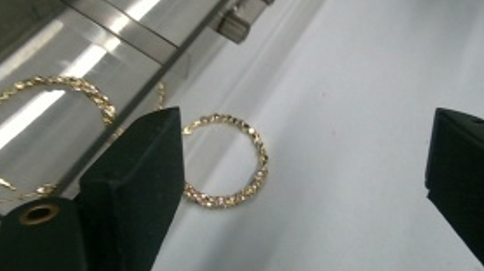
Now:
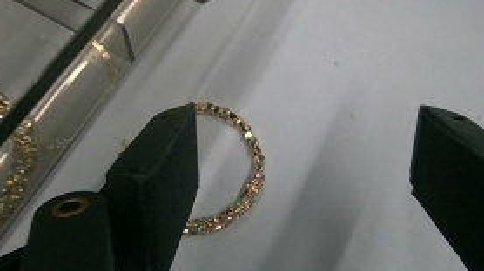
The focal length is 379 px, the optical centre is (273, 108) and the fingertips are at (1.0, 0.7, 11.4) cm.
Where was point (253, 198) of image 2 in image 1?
[259, 186]
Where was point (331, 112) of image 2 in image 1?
[319, 129]
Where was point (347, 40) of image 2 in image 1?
[333, 78]
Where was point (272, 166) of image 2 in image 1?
[274, 164]
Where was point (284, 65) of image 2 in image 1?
[285, 92]
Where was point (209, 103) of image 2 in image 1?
[229, 115]
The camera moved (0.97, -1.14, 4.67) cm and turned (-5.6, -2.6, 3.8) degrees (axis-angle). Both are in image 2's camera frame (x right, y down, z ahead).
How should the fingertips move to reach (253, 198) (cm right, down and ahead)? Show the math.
Same point in image 1: (259, 186)
Lens distortion: small
Without the rotation = (259, 186) rotated by (5.6, 2.6, -3.8) degrees = (280, 148)
Parallax in y = 148 - 198 = -50 px
Pixels from centre = 148 - 108 = 40 px
Depth = (focal length * move down - pixels from centre * move ahead) / parallax = (379 * (-1.14) - 40 * 4.67) / (-50) = (-432.06 - 186.8) / (-50) = -618.86 / (-50) = 12.4 cm
Right of the camera = (x - centre x) * depth / focal length = (253 - 273) * 12.4 / 379 = -0.7 cm
Down from the camera = (y - centre y) * depth / focal length = (198 - 108) * 12.4 / 379 = 2.9 cm
From the fingertips = (right, down, depth) - fingertips = (-0.7, 2.9, 12.4) - (1.0, 0.7, 11.4) = (-1.7, 2.2, 1.0) cm
Between the fingers? no
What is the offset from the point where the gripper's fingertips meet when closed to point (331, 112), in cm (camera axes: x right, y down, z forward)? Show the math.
Same point in image 1: (319, 129)
Lens distortion: small
Without the rotation = (319, 129) rotated by (5.6, 2.6, -3.8) degrees = (337, 88)
Parallax in y = 88 - 112 = -24 px
Pixels from centre = 88 - 108 = -20 px
Depth = (focal length * move down - pixels from centre * move ahead) / parallax = (379 * (-1.14) - (-20) * 4.67) / (-24) = (-432.06 - (-93.4)) / (-24) = -338.66 / (-24) = 14.1 cm
Right of the camera = (x - centre x) * depth / focal length = (331 - 273) * 14.1 / 379 = 2.2 cm
Down from the camera = (y - centre y) * depth / focal length = (112 - 108) * 14.1 / 379 = 0.1 cm
From the fingertips = (right, down, depth) - fingertips = (2.2, 0.1, 14.1) - (1.0, 0.7, 11.4) = (1.2, -0.6, 2.7) cm
Between the fingers? no
